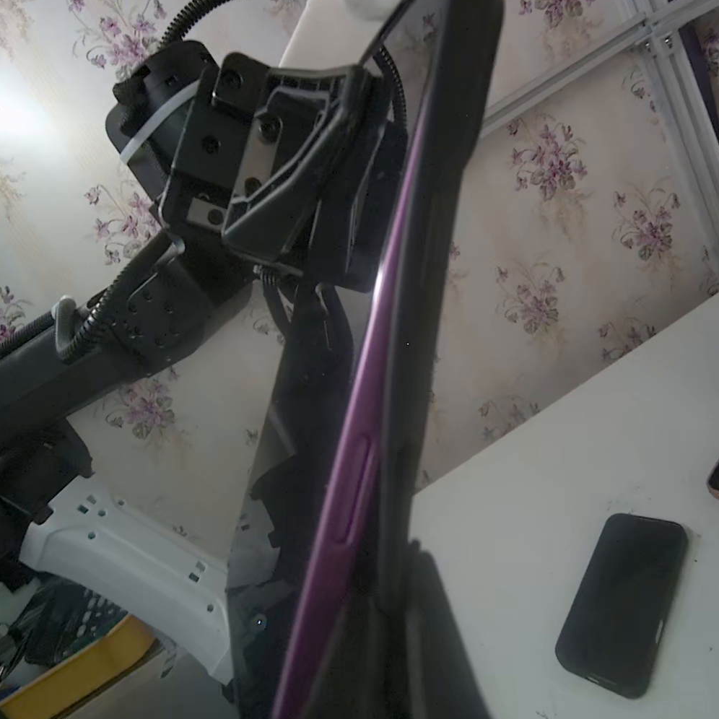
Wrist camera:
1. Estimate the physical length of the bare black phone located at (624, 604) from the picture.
approximately 14.7 cm
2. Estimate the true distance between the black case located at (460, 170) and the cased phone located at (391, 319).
approximately 2.8 cm
